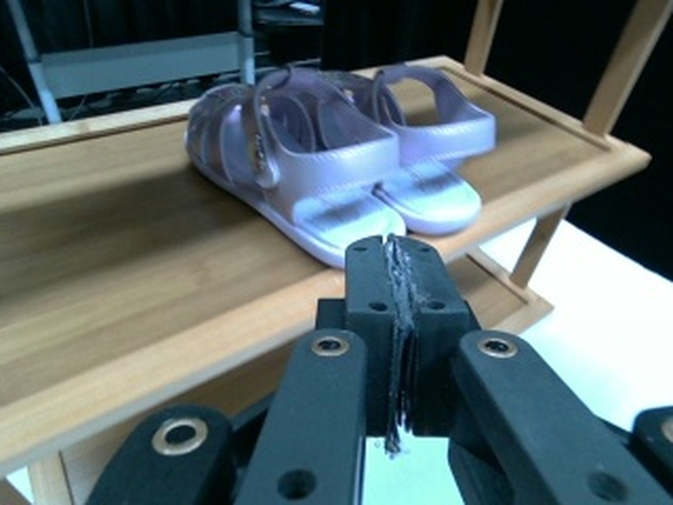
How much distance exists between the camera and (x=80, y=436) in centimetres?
16.4

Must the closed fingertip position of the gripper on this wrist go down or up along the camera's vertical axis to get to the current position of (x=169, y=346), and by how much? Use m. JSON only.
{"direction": "down", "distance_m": 0.031}

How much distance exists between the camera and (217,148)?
25.6cm

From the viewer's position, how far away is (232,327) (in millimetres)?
196

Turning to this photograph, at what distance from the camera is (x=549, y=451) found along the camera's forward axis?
5.0 centimetres

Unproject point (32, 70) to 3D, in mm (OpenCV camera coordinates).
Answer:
(-966, -579, 1470)

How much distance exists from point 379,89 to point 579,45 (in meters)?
0.92

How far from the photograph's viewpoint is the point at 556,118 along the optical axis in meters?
0.37

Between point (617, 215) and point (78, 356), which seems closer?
point (78, 356)

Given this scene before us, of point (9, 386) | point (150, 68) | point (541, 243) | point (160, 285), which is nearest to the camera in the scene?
point (9, 386)

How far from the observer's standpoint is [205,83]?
2.30m

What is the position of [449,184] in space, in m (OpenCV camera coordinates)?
(0.064, -0.039, 0.257)

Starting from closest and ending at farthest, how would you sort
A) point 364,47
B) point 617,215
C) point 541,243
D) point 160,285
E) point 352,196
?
point 160,285 < point 352,196 < point 541,243 < point 617,215 < point 364,47

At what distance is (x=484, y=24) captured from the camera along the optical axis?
40.3 centimetres

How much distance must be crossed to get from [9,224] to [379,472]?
289 millimetres

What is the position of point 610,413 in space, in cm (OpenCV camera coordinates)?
(24.0, 14.1, 38.9)

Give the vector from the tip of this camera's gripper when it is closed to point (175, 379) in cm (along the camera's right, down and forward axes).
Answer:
(-7.5, 4.1, 6.4)

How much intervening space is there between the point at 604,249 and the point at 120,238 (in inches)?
21.48

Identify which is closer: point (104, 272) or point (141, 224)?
point (104, 272)

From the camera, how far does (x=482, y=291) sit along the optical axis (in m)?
0.48

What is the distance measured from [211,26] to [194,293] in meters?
2.13

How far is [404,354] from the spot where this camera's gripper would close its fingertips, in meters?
0.04

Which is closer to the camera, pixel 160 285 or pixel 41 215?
pixel 160 285

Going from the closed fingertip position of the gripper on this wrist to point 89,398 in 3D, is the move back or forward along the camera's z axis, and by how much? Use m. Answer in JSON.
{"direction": "forward", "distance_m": 0.055}

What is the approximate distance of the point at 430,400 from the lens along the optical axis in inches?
3.19

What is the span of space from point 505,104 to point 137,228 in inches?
12.62

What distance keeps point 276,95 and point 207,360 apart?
0.459ft
